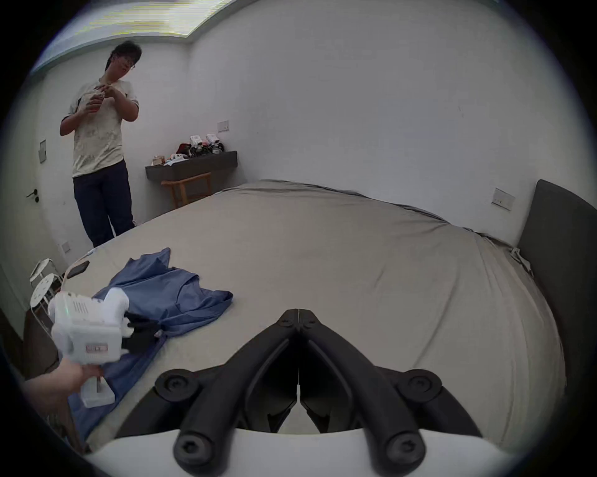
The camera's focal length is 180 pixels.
camera distance the spot at pixel (254, 260) minus the spot at pixel (353, 304) (millimeters): 121
camera distance the spot at pixel (428, 184) minus the spot at pixel (218, 300) (millimeters): 480
camera distance the spot at pixel (252, 175) minus the spot at pixel (328, 298) (millimeters): 970
